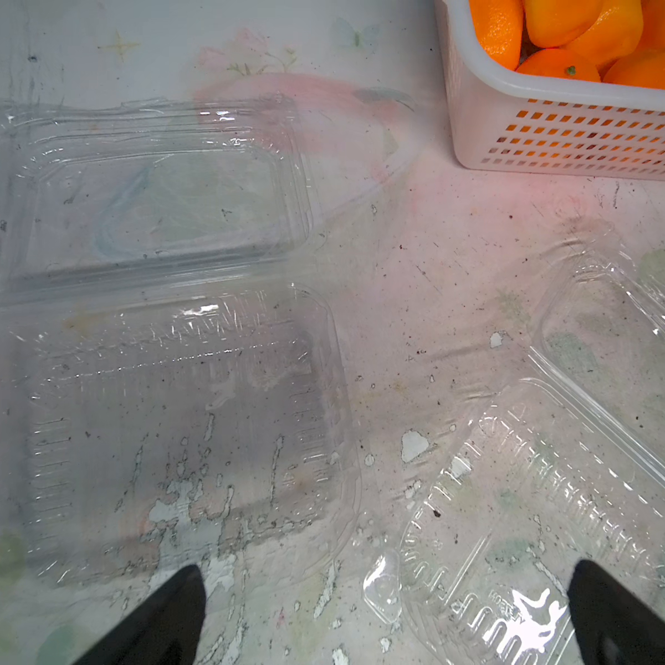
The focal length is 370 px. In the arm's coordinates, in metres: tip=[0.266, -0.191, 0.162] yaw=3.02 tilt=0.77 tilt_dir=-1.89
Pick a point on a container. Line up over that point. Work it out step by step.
Container: pixel (117, 421)
Where the gripper would land: (343, 508)
Gap right in the picture ≈ -0.142 m
Gap up in the picture ≈ 0.050 m
Picture right, in the arm's axes = (cos(yaw), sin(yaw)) = (cos(3.02), sin(3.02)) = (-0.993, 0.121)
Picture up, in the arm's axes = (-sin(yaw), cos(yaw)) = (-0.121, -0.993)
Move = gap right × picture right + gap up × picture up = -0.142 × (-0.993, 0.121) + 0.050 × (-0.121, -0.993) = (0.135, -0.067) m
Target = tip + move = (0.266, -0.191) + (0.135, -0.067) = (0.401, -0.258) m
Length of the move = √(0.135² + (-0.067)²) = 0.151 m
Lined up to begin with (within 0.02 m)? 0.151 ≥ 0.02, so no
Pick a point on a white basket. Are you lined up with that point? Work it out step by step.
White basket: pixel (527, 123)
Where the gripper would land: (343, 508)
Gap right in the picture ≈ 0.109 m
Gap up in the picture ≈ 0.230 m
Picture right, in the arm's axes = (cos(yaw), sin(yaw)) = (cos(3.02), sin(3.02)) = (-0.993, 0.121)
Picture up, in the arm's axes = (-sin(yaw), cos(yaw)) = (-0.121, -0.993)
Move = gap right × picture right + gap up × picture up = 0.109 × (-0.993, 0.121) + 0.230 × (-0.121, -0.993) = (-0.136, -0.215) m
Target = tip + move = (0.266, -0.191) + (-0.136, -0.215) = (0.130, -0.406) m
Length of the move = √((-0.136)² + (-0.215)²) = 0.254 m
Lined up (within 0.02 m)? 0.254 ≥ 0.02, so no
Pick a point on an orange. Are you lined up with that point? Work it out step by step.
Orange: pixel (656, 67)
Where the gripper would land: (343, 508)
Gap right in the picture ≈ 0.217 m
Gap up in the picture ≈ 0.292 m
Picture right, in the arm's axes = (cos(yaw), sin(yaw)) = (cos(3.02), sin(3.02)) = (-0.993, 0.121)
Picture up, in the arm's axes = (-sin(yaw), cos(yaw)) = (-0.121, -0.993)
Move = gap right × picture right + gap up × picture up = 0.217 × (-0.993, 0.121) + 0.292 × (-0.121, -0.993) = (-0.251, -0.264) m
Target = tip + move = (0.266, -0.191) + (-0.251, -0.264) = (0.015, -0.455) m
Length of the move = √((-0.251)² + (-0.264)²) = 0.364 m
Lined up (within 0.02 m)? 0.364 ≥ 0.02, so no
